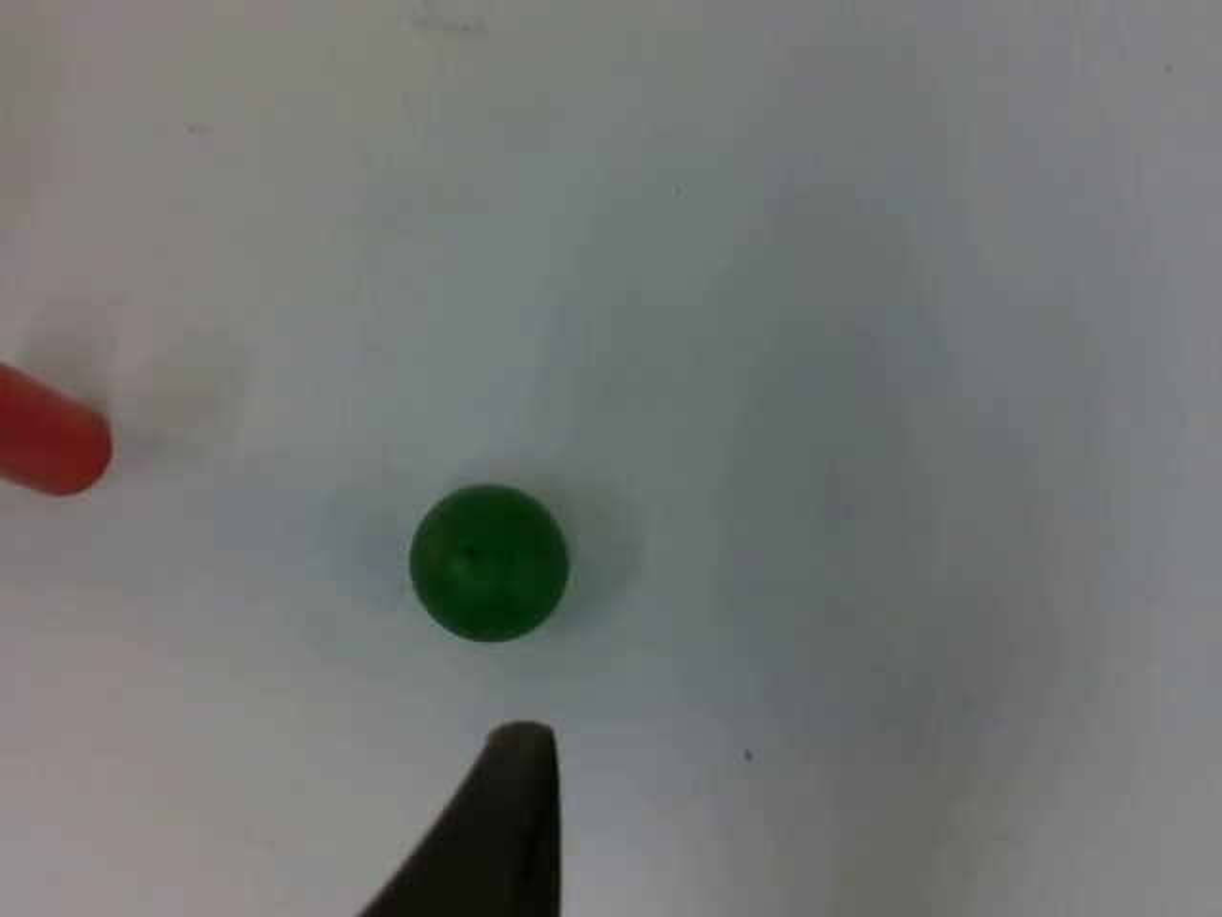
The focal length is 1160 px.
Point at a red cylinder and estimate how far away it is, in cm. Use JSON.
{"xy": [48, 440], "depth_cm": 32.7}
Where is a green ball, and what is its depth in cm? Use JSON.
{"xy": [491, 558], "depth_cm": 31.5}
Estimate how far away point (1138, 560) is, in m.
0.347
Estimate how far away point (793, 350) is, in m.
0.365
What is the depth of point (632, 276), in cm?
37.3
